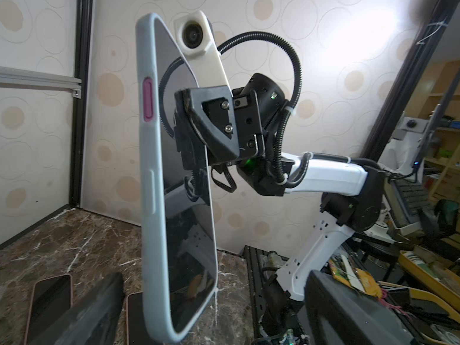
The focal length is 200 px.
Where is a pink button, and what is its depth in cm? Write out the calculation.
Location: (147, 84)
Endpoints: (146, 77), (148, 121)
Size in pixels = sqrt((148 - 146)**2 + (121 - 77)**2) = 44 px
True size ~ 2.1 cm
Distance from the camera = focal length * true size / size in pixels = 200 * 2.1 / 44 = 9.5 cm
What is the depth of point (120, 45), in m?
0.67
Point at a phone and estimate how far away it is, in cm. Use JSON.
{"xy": [52, 295], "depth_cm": 45.9}
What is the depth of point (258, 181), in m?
0.29
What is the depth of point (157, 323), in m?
0.07
